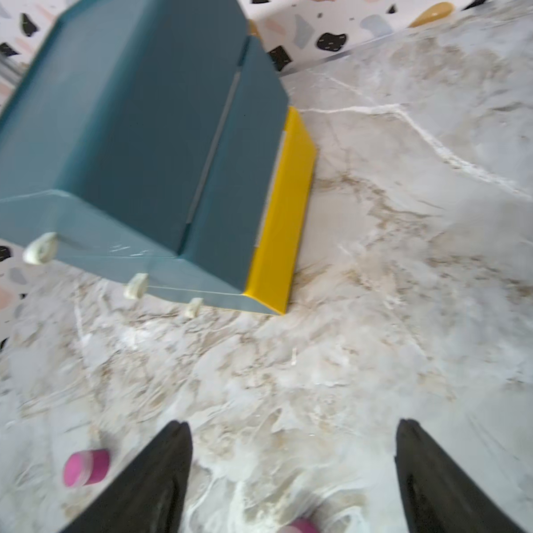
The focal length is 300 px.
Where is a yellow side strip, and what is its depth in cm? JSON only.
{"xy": [271, 271], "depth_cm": 28.4}
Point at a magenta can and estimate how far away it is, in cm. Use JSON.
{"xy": [87, 465], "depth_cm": 33.4}
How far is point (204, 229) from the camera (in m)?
0.212
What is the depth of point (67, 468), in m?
0.336
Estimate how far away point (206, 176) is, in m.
0.215
